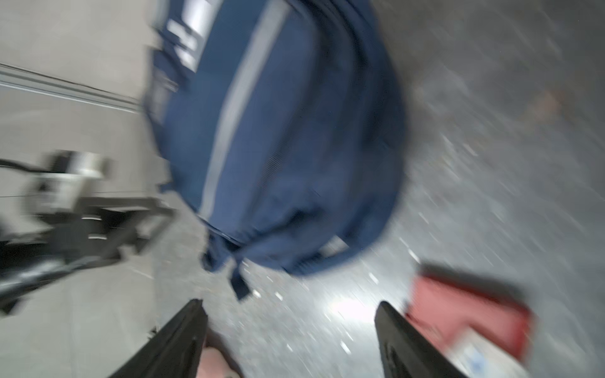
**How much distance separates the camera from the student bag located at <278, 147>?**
7.2 inches

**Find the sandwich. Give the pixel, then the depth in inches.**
I don't see the sandwich anywhere in the frame.

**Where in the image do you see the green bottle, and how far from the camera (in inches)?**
I'd need a view that shows the green bottle, and this one doesn't.

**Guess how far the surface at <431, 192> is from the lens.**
8.0 inches

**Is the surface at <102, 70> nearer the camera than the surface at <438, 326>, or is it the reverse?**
the surface at <438, 326>

